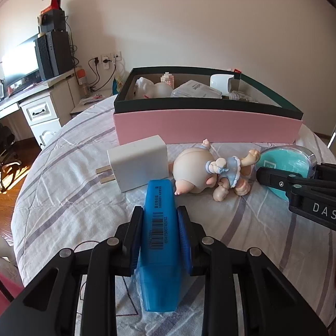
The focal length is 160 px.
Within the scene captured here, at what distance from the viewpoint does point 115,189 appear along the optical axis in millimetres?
143

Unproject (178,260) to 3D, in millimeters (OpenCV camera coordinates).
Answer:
(7, 55, 84)

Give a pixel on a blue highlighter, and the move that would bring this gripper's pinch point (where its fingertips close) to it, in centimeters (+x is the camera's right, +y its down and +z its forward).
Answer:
[160,243], offset (0.4, 1.0, -3.9)

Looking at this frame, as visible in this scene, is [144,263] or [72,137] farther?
[72,137]

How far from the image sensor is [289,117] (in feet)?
0.584

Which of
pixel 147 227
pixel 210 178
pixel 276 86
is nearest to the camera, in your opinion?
pixel 147 227

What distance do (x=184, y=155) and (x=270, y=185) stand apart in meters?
0.093

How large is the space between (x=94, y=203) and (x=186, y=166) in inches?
3.42

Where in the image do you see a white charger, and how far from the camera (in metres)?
(137,163), 0.130 metres

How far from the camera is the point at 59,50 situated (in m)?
0.695

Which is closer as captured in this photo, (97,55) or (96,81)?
(97,55)

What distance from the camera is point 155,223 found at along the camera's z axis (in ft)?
0.340

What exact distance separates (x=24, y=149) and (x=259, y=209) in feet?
7.340

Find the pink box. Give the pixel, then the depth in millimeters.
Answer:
(206,128), 185 millimeters

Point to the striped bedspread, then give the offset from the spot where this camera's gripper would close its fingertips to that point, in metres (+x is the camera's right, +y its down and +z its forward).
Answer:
(64, 186), offset (-0.100, -0.017, 0.010)

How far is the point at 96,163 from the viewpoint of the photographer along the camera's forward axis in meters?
0.167

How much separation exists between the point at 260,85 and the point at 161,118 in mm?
267

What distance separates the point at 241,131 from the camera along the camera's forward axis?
0.193 m

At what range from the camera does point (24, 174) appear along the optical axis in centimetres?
109.5

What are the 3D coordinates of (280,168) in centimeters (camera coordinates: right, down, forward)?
(12.4, 0.0, 14.5)

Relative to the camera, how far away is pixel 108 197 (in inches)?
5.35

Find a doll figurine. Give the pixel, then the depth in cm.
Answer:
[210,173], 12.3 cm
